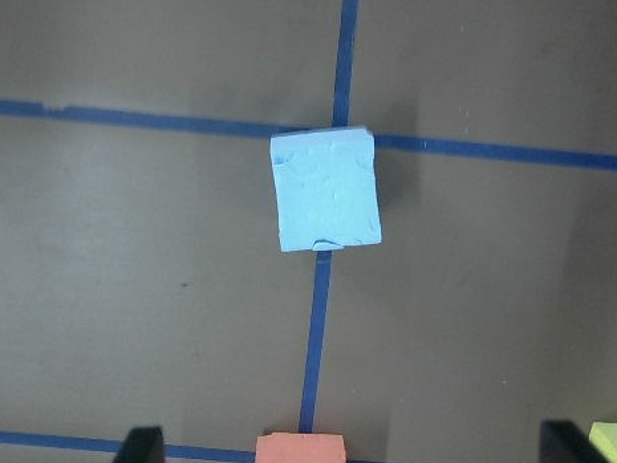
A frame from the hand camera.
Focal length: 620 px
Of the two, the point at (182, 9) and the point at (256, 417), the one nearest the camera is the point at (182, 9).
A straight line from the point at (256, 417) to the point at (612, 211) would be 283 mm long.
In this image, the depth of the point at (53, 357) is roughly 435 mm.
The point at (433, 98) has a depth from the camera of 391 mm.
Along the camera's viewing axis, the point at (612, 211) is 412 mm out.
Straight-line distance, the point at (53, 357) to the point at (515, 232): 330 mm.
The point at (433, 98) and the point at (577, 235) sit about 136 mm from each other.
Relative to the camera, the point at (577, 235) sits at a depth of 416 mm.
